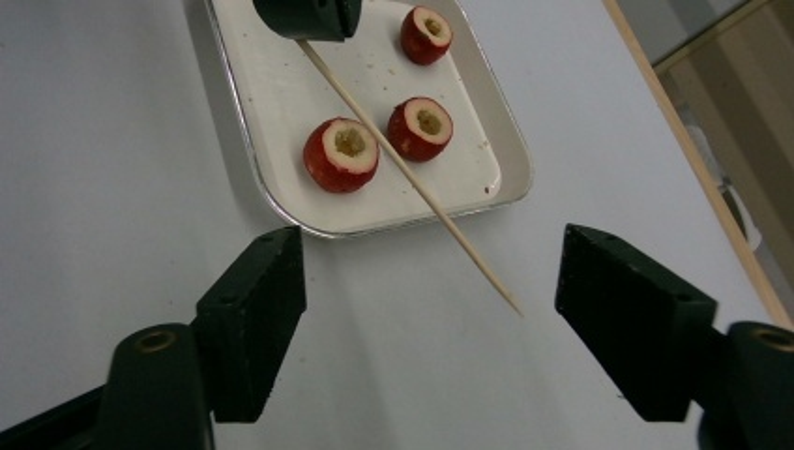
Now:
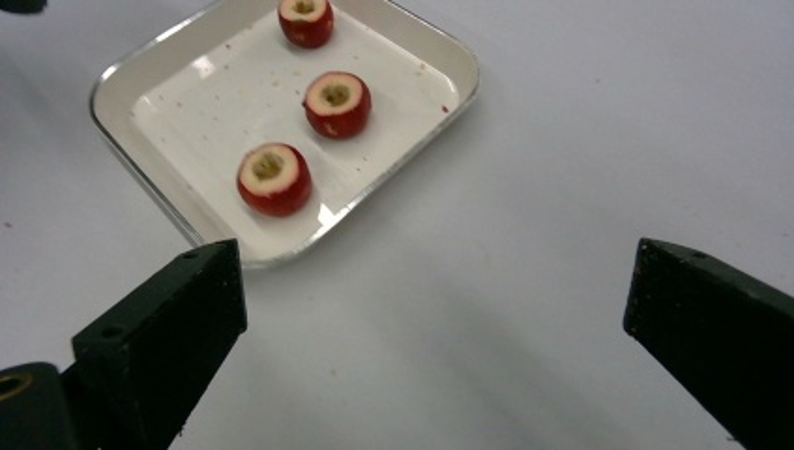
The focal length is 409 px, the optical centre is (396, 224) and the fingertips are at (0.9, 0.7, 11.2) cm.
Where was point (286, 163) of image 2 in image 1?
[366, 151]
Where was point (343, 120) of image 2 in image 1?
[423, 147]
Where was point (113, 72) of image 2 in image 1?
out of view
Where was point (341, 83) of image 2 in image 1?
[437, 116]
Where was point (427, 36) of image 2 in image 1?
[505, 127]
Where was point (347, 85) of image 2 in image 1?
[441, 121]
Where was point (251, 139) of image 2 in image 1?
[328, 99]
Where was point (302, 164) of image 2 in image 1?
[377, 160]
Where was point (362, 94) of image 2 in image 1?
[448, 138]
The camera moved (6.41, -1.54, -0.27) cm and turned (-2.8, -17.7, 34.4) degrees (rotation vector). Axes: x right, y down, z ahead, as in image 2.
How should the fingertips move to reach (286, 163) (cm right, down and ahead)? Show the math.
Same point in image 1: (366, 151)
Lens distortion: small
Corrected for the turn = (366, 151) rotated by (2.8, 17.7, -34.4) degrees = (443, 123)
Shift in x = 443 - 286 = 157 px
Pixels from centre = 443 - 396 = 47 px
Depth = (focal length * move right - pixels from centre * move ahead) / shift = (409 * 6.41 - 47 * (-0.27)) / 157 = (2621.69 - (-12.69)) / 157 = 2634.38 / 157 = 16.8 cm
Right of the camera = (x - centre x) * depth / focal length = (286 - 396) * 16.8 / 409 = -4.5 cm
Down from the camera = (y - centre y) * depth / focal length = (163 - 224) * 16.8 / 409 = -2.5 cm
Offset = (right, down, depth) - fingertips = (-4.5, -2.5, 16.8) - (0.9, 0.7, 11.2) = (-5.4, -3.2, 5.6) cm
Between the fingers? no
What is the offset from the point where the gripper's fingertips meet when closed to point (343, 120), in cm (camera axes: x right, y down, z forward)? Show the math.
Same point in image 1: (423, 147)
Lens distortion: small
Corrected for the turn = (423, 147) rotated by (2.8, 17.7, -34.4) degrees = (490, 82)
Shift in x = 490 - 343 = 147 px
Pixels from centre = 490 - 396 = 94 px
Depth = (focal length * move right - pixels from centre * move ahead) / shift = (409 * 6.41 - 94 * (-0.27)) / 147 = (2621.69 - (-25.38)) / 147 = 2647.07 / 147 = 18.0 cm
Right of the camera = (x - centre x) * depth / focal length = (343 - 396) * 18.0 / 409 = -2.3 cm
Down from the camera = (y - centre y) * depth / focal length = (120 - 224) * 18.0 / 409 = -4.6 cm
Offset = (right, down, depth) - fingertips = (-2.3, -4.6, 18.0) - (0.9, 0.7, 11.2) = (-3.2, -5.3, 6.8) cm
Between the fingers? no
